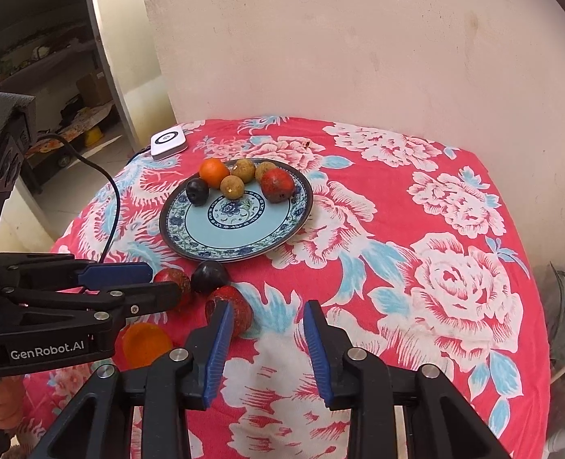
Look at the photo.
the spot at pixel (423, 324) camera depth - 0.146 metres
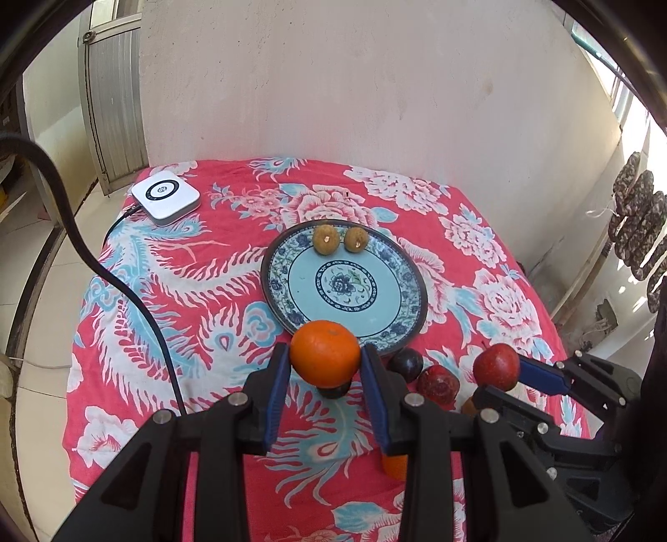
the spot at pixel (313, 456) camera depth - 0.138 metres
